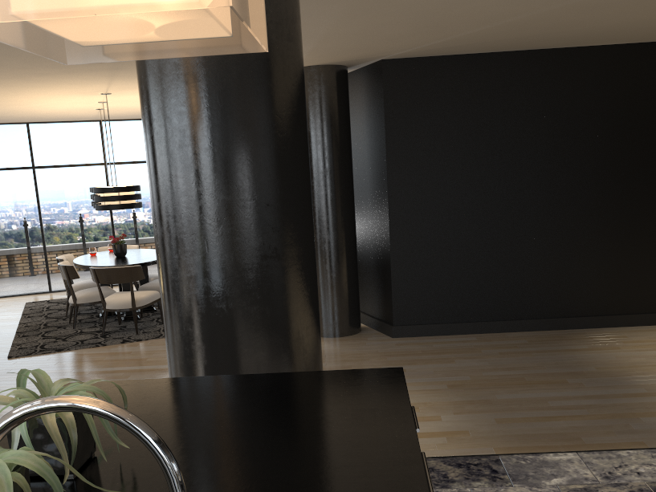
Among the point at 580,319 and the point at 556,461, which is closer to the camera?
the point at 556,461

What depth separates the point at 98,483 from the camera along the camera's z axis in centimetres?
155

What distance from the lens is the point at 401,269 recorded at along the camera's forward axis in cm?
715

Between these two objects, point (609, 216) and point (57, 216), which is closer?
point (609, 216)

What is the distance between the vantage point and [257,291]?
3386mm

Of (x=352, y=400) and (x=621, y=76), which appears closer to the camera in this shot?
(x=352, y=400)

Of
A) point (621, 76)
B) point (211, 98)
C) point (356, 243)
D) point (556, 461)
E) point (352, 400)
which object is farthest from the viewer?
point (356, 243)

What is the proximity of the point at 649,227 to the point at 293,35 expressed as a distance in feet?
16.0

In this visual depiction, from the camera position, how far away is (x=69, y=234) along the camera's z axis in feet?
38.7

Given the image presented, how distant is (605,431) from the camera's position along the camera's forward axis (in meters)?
4.40

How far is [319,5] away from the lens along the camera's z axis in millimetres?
4563

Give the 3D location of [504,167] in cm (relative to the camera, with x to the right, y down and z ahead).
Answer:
(172, -76, 699)

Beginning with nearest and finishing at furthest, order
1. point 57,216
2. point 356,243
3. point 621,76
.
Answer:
point 621,76 < point 356,243 < point 57,216

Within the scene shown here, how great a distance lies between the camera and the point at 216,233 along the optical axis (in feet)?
10.8

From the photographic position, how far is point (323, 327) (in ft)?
24.3

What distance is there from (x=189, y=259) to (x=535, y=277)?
4.69 m

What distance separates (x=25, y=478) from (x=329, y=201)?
602 centimetres

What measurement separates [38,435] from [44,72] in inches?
225

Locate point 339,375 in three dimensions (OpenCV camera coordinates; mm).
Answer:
(37, 422, 2289)

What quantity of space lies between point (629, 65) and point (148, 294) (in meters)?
5.63

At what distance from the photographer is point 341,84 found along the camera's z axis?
23.6 ft

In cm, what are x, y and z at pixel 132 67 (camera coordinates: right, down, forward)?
(-177, -160, 660)

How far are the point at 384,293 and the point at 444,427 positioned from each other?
2.83 metres
